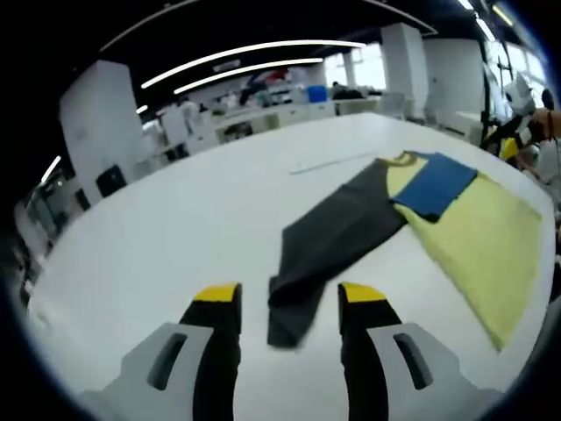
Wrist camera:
How far is the dark grey sleeve @ (337, 235) from me, looking through this camera (inches)? Digits only.
9.0
How far is the white table @ (158, 237) from me, looking through this camera (inches)? Digits only.
12.5
How far is the surface at (435, 260) from me, looking through this camera (inches)? Digits only.
6.5
How far is the surface at (230, 71) from me, looking through this camera (inches)? Digits only.
183.0
How far is the surface at (390, 348) from me, looking through this camera (inches)? Digits only.
1.8
